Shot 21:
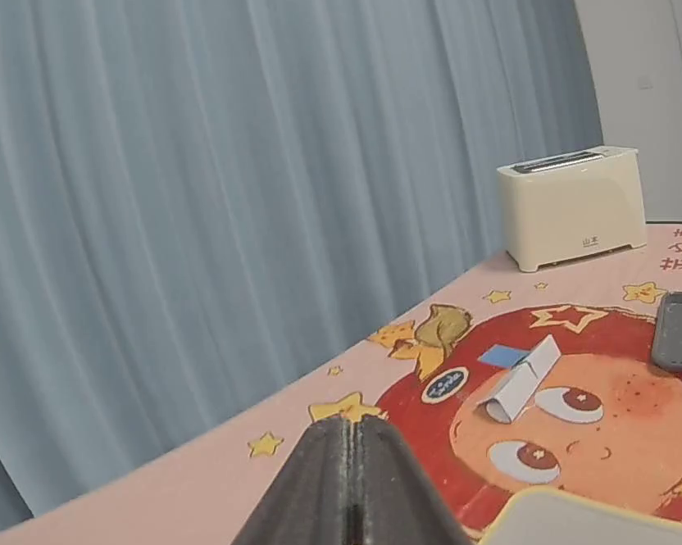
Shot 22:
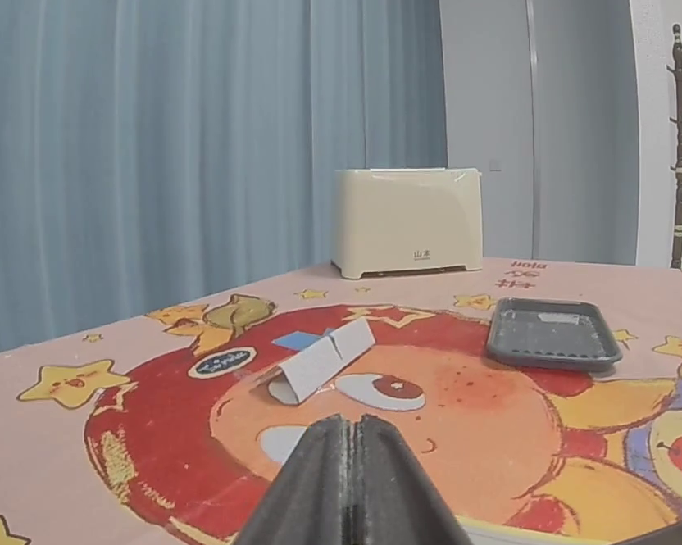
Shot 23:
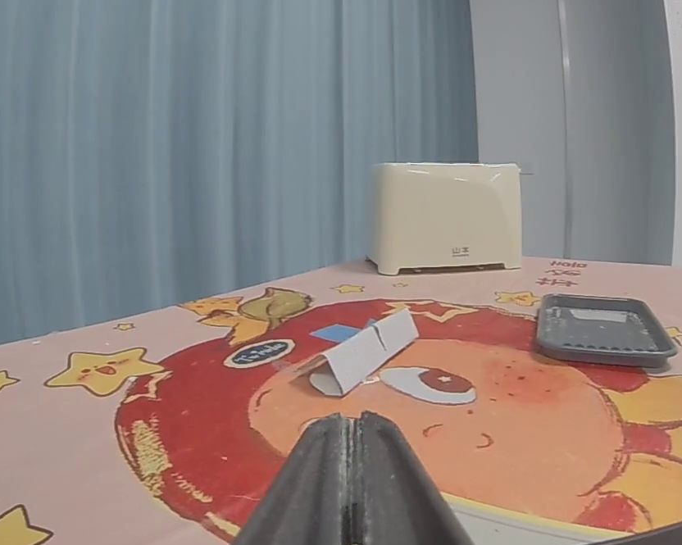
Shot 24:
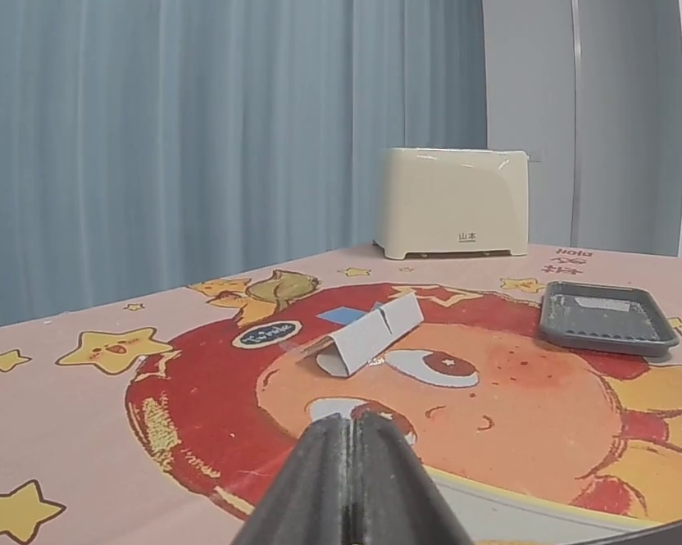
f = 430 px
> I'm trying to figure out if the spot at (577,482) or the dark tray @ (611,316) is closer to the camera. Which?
The spot at (577,482).
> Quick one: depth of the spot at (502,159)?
Around 0.590 metres.
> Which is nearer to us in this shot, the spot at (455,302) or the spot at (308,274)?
The spot at (455,302).
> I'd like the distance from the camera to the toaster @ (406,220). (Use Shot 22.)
Around 0.618 metres.
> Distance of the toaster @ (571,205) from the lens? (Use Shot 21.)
Around 0.615 metres.
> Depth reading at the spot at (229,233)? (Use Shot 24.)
Around 1.093 metres.
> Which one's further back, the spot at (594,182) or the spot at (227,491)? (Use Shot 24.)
The spot at (594,182).
